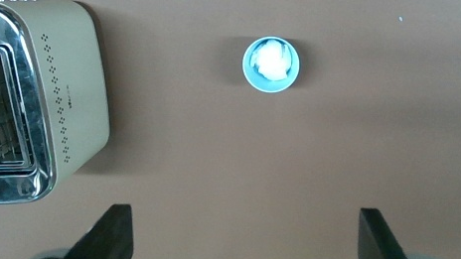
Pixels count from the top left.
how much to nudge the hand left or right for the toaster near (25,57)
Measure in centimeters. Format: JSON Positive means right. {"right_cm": -27.2}
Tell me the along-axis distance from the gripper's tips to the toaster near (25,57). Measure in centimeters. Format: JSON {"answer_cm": 28.2}
